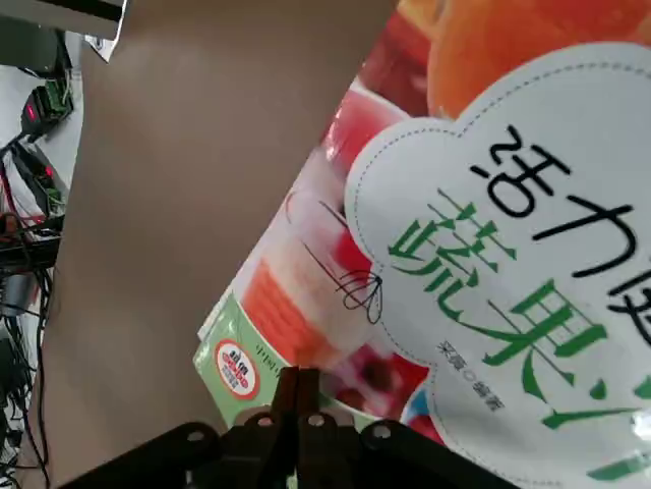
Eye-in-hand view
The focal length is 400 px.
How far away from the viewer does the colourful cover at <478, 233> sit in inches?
4.3
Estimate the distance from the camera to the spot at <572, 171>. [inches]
3.7
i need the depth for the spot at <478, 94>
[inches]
4.0
